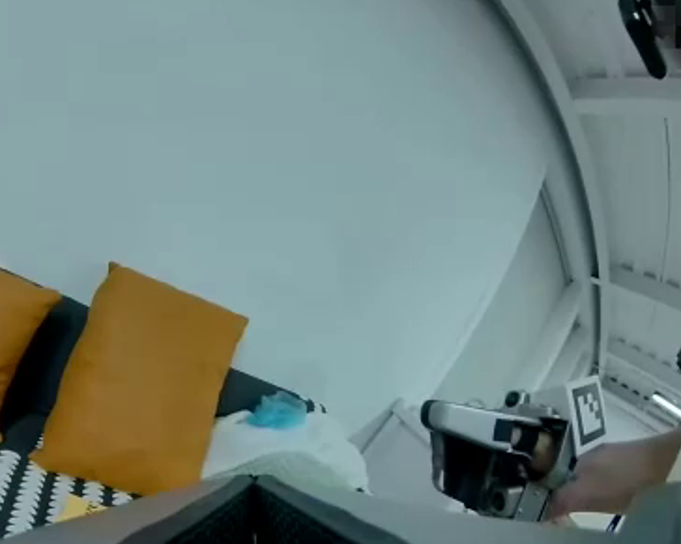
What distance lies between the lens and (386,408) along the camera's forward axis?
1.203m

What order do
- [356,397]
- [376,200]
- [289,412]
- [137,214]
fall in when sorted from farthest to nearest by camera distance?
[356,397] → [376,200] → [289,412] → [137,214]

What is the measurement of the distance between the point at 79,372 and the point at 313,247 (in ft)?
2.248

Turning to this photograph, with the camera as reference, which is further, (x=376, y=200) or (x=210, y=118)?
(x=376, y=200)

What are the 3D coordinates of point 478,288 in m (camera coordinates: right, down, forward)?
(0.635, 0.059, 1.336)

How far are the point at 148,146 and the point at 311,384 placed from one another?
880 millimetres

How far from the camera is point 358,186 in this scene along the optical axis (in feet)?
2.929

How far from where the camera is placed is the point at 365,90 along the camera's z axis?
855 mm

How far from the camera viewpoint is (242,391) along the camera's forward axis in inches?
29.14

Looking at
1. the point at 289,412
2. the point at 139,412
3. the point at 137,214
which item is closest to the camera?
the point at 139,412

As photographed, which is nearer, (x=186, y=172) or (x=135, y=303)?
(x=135, y=303)

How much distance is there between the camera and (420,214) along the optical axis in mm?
1045

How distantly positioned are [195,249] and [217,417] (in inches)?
18.68

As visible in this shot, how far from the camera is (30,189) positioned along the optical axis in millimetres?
409

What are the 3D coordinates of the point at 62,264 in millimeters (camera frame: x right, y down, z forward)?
(-648, -59, 475)

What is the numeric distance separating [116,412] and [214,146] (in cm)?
65.9

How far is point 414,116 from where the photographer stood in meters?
0.966

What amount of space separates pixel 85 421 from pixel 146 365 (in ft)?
0.561

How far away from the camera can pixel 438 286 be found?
3.865 feet

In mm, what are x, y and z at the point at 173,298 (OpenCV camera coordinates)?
(-371, 47, 558)

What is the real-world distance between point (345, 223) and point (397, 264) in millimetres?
259

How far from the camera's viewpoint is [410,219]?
3.374 feet
